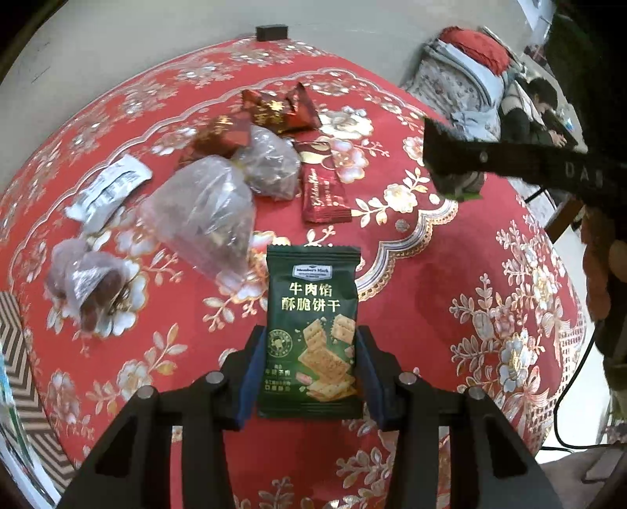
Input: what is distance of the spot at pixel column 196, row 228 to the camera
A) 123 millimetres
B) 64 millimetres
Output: A) 123 millimetres
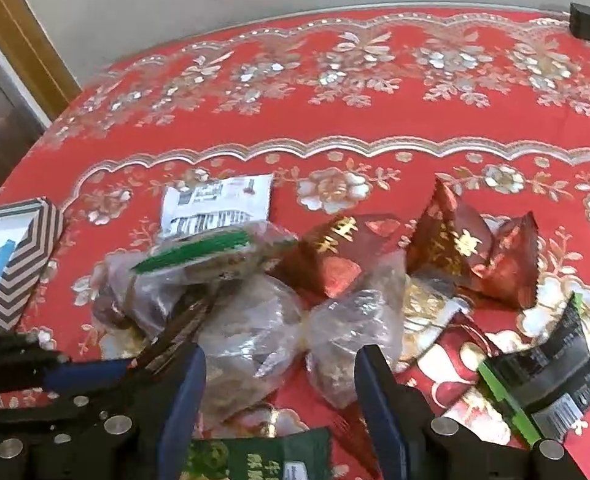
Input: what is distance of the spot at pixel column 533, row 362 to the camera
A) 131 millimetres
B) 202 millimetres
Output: A) 131 millimetres
